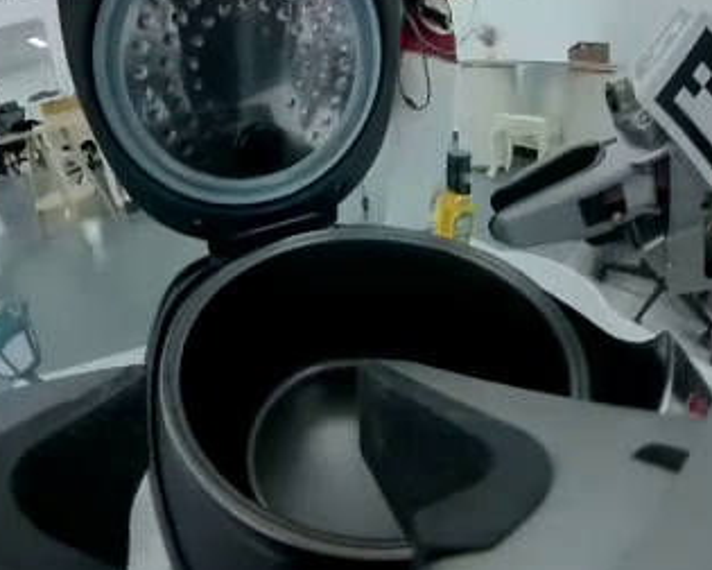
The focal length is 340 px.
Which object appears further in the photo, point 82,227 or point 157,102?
point 82,227

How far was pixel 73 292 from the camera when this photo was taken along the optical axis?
1306 millimetres

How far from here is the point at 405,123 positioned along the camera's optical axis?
4.199 ft

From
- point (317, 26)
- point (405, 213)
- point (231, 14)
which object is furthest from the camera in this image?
point (405, 213)

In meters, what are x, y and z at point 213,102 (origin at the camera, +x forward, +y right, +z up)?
(0.212, -0.101, 0.134)

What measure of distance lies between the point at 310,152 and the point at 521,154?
265.6 cm

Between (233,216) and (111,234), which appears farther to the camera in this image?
(111,234)

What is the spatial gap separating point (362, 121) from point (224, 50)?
0.14 meters

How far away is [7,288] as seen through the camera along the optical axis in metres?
1.25

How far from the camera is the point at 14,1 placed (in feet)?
6.67

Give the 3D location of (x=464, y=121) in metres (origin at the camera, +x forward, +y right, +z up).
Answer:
(2.301, 0.826, 1.119)

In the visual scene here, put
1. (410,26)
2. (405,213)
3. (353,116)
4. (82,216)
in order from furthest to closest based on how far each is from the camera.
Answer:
(82,216)
(405,213)
(410,26)
(353,116)

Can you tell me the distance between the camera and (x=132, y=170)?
196 mm

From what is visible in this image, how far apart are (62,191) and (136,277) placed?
2.902ft

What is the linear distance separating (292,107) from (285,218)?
0.10 metres

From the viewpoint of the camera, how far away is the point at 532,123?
195.1 centimetres

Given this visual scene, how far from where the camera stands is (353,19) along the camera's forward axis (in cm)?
22.8

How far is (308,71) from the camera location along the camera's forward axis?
239 millimetres

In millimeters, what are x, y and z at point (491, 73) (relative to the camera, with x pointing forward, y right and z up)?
(1993, 967, 1310)

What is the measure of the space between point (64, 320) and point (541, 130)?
9.101 ft

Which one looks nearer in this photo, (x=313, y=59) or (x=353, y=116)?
(x=313, y=59)

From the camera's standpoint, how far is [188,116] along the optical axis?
20.7 cm

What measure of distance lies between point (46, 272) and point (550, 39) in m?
3.49
